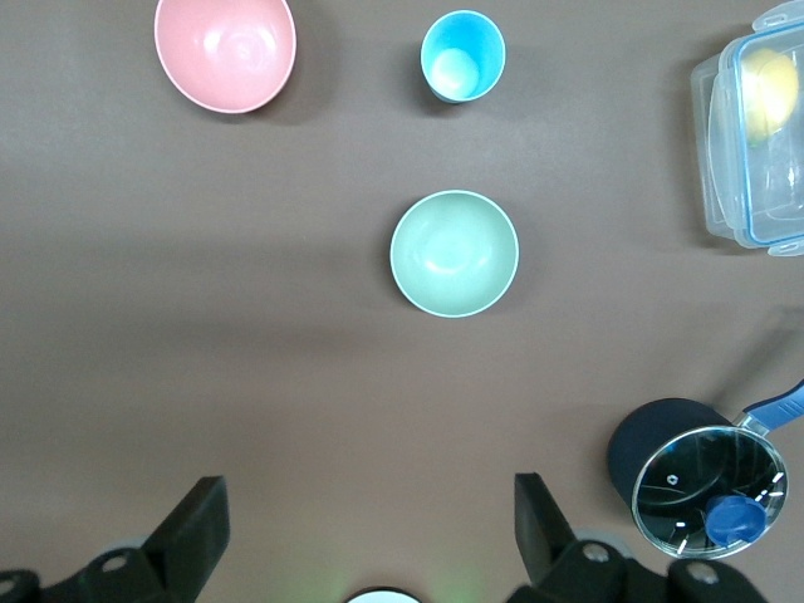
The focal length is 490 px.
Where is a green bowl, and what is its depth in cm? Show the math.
Position in the image: (454, 244)
Endpoints: (391, 253), (518, 253)
Span in the image = 518 - 391 = 127 px
True span ≈ 13.8 cm
Depth = focal length * true span / span in the image = 490 * 13.8 / 127 = 53.2 cm
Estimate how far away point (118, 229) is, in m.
0.558
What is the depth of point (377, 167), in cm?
54.4
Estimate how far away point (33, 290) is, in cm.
57.9
